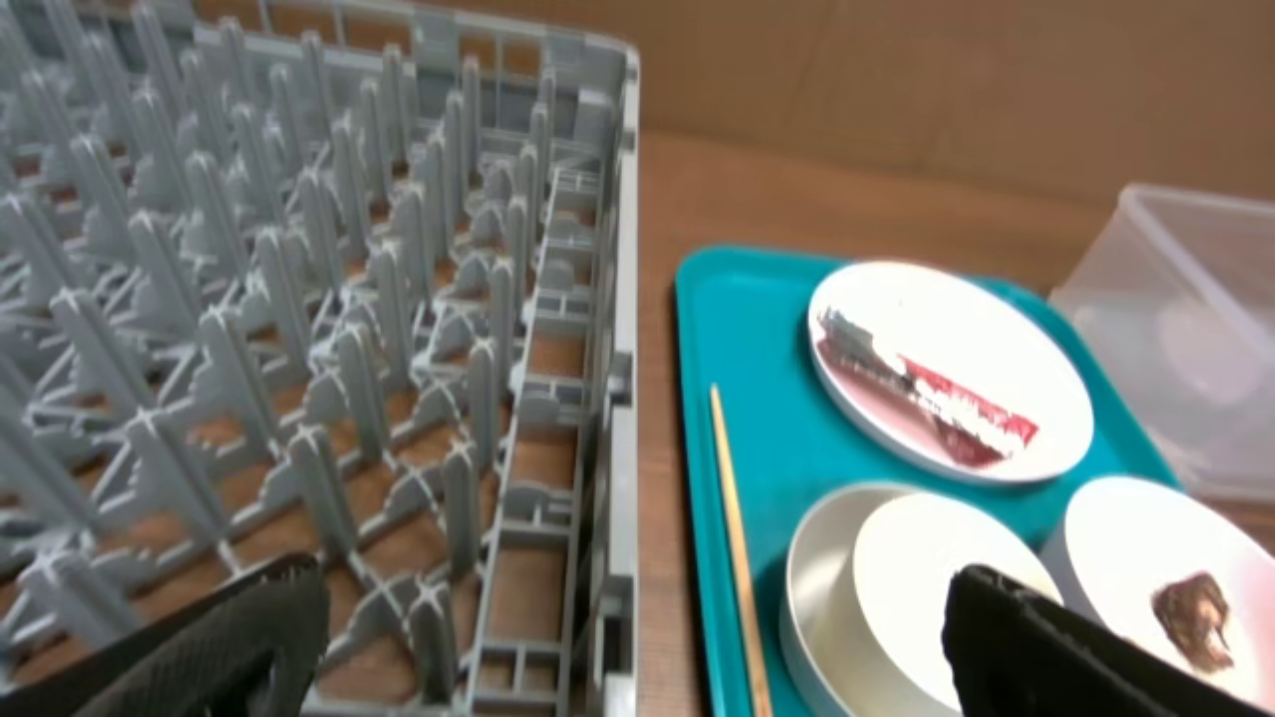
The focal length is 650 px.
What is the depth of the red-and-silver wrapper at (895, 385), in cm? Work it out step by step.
Real size ~ 12.0 cm
Endpoints: (821, 344), (1016, 453)
Apparent size = sqrt((1016 - 821)**2 + (453 - 344)**2) = 223 px
Distance = focal length * real size / apparent size = 650 * 12.0 / 223 = 35.0 cm
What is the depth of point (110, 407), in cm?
30.4
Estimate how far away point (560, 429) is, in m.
0.343
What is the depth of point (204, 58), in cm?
43.7
